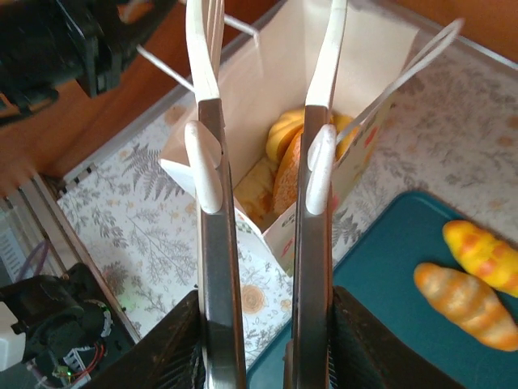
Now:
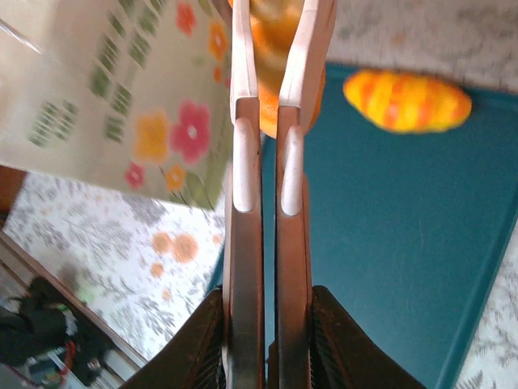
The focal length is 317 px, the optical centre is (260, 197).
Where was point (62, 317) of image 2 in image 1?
[102, 317]
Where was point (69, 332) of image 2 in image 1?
[103, 334]
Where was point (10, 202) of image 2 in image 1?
[67, 172]
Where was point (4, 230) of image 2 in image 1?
[58, 201]
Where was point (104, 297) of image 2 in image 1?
[147, 311]
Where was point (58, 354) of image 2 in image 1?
[80, 352]
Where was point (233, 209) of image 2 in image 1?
moved
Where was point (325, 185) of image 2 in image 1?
[403, 298]
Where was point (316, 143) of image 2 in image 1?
[404, 259]
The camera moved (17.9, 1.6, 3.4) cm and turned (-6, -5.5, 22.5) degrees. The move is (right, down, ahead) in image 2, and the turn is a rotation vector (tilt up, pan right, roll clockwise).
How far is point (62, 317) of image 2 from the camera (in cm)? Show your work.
In image 1: (102, 317)
Lens distortion: small
Corrected for the turn = (102, 317) rotated by (6, 5.5, -22.5) degrees = (190, 319)
Disparity in x = 190 - 62 = 128 px
Pixels from centre = 190 - 260 = -70 px
Depth = (focal length * move right - pixels from centre * move ahead) / disparity = (317 * 17.9 - (-70) * 3.4) / 128 = (5674.3 - (-238)) / 128 = 5912.3 / 128 = 46.2 cm
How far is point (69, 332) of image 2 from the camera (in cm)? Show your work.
In image 1: (103, 334)
Lens distortion: small
Corrected for the turn = (103, 334) rotated by (6, 5.5, -22.5) degrees = (197, 333)
Disparity in x = 197 - 69 = 128 px
Pixels from centre = 197 - 260 = -63 px
Depth = (focal length * move right - pixels from centre * move ahead) / disparity = (317 * 17.9 - (-63) * 3.4) / 128 = (5674.3 - (-214.2)) / 128 = 5888.5 / 128 = 46.0 cm
